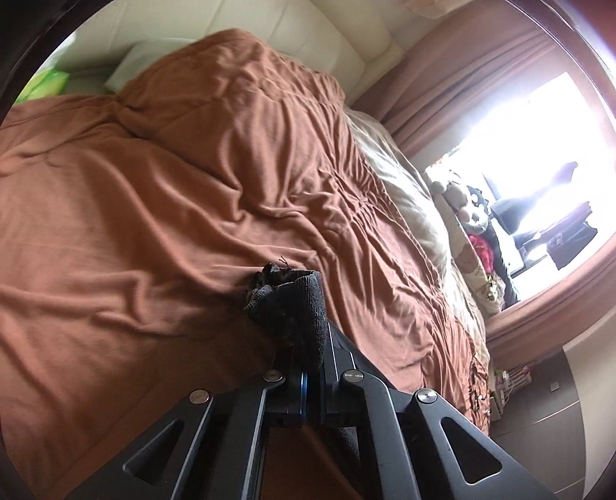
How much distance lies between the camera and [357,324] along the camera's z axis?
0.397 m

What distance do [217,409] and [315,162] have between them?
47.6 cm

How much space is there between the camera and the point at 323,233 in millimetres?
455

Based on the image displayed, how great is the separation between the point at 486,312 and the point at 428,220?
1.150 m

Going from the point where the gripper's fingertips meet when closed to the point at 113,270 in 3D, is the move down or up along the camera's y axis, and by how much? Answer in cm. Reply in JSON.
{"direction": "up", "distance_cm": 2.9}

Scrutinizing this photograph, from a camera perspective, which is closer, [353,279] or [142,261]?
[142,261]

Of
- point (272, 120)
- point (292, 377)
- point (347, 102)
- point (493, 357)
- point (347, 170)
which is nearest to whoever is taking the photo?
point (292, 377)

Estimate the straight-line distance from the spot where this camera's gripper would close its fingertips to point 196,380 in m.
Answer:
0.143

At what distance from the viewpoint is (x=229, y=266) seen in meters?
0.273

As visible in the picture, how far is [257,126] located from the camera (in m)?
0.299

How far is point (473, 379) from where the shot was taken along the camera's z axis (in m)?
0.690

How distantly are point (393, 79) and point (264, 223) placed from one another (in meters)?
1.329

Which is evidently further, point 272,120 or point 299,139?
point 299,139

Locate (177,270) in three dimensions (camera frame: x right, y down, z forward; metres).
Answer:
(-0.135, 0.005, 0.217)

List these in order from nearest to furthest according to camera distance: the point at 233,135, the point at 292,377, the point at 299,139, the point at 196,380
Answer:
the point at 292,377 < the point at 196,380 < the point at 233,135 < the point at 299,139

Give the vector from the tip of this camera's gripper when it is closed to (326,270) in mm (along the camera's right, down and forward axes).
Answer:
(31, -26, 284)

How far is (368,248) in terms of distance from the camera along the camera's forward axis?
491 mm

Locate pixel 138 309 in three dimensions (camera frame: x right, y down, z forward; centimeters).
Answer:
(-15.9, 4.1, 17.6)

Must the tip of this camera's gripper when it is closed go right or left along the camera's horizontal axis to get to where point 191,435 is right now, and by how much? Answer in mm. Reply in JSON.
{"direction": "left", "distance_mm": 33}

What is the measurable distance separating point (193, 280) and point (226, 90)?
10.57 inches

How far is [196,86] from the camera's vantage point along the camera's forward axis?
0.236m

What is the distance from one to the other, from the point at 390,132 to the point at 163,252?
1385 millimetres

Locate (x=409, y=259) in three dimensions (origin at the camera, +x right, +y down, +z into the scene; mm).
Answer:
(329, -21, 727)

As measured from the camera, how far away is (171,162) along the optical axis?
0.819 ft

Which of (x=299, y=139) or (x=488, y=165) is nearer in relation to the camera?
(x=299, y=139)

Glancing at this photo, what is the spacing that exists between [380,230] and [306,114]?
39.5 centimetres

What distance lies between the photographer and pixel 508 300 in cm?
141.7
